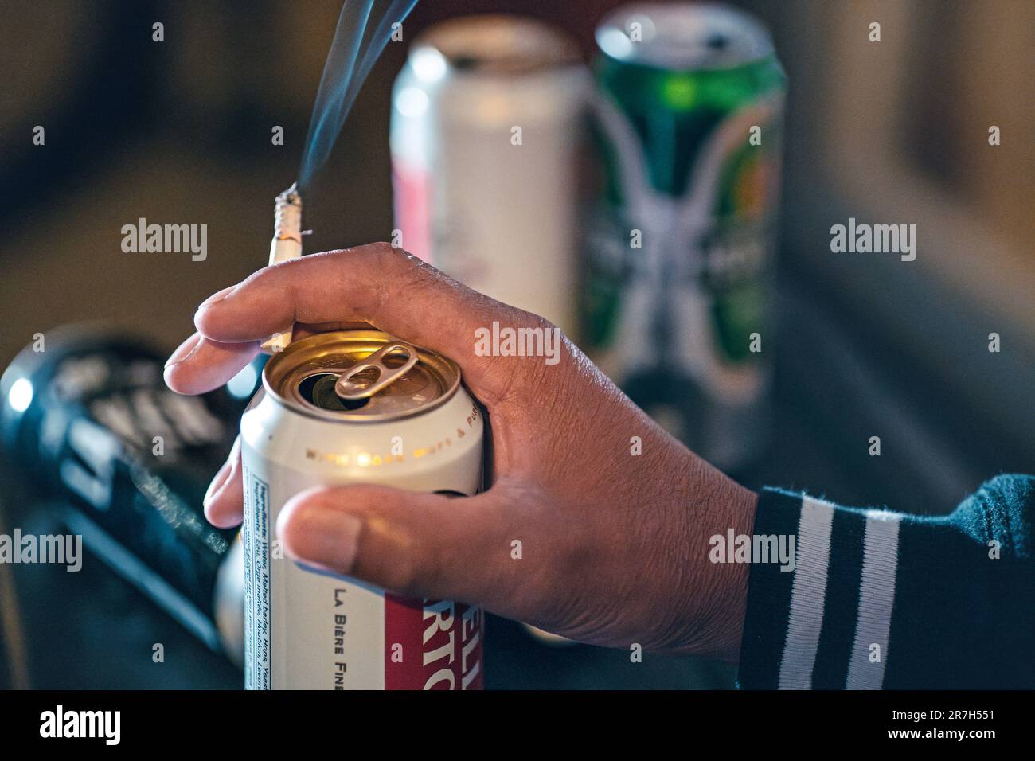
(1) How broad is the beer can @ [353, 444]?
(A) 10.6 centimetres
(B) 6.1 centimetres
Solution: B
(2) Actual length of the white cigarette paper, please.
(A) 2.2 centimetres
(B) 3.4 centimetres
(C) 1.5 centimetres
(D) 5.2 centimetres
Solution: D
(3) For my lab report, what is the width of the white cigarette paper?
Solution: 0.9 centimetres
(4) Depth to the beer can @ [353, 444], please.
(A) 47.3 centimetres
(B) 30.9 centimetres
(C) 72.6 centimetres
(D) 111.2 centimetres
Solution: A
